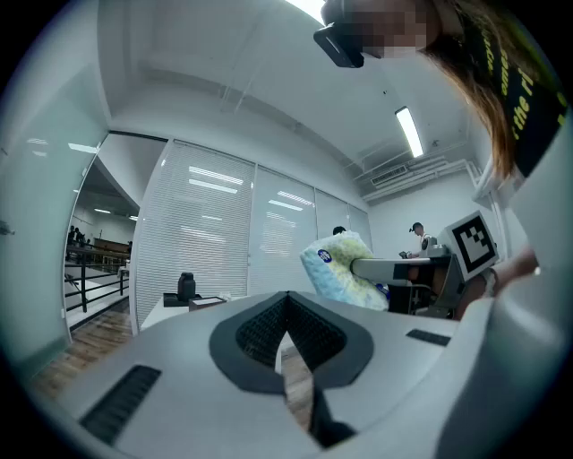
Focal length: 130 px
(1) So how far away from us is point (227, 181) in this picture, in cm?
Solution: 145.6 centimetres
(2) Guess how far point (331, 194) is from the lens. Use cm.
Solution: 260.2 centimetres
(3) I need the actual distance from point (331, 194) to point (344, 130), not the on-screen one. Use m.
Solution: 1.301 metres
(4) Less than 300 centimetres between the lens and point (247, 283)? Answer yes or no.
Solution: yes
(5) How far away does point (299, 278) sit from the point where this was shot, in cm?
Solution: 173.5 centimetres
